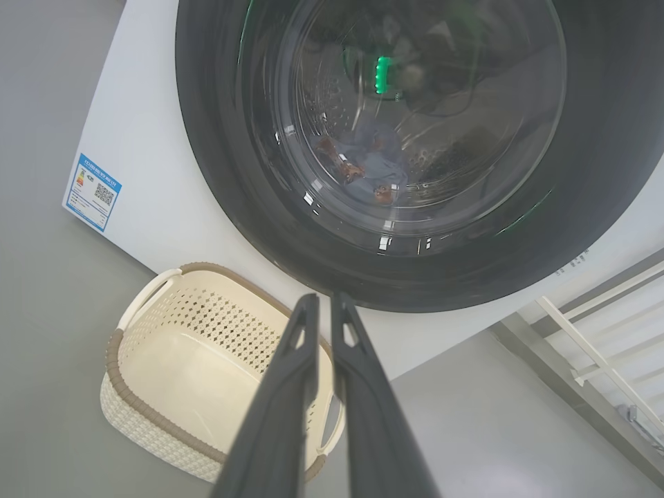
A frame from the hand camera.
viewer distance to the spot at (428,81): 37.1 centimetres
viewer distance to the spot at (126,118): 42.5 centimetres
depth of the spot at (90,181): 48.5 centimetres
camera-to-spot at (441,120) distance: 39.2 centimetres
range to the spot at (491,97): 35.5 centimetres
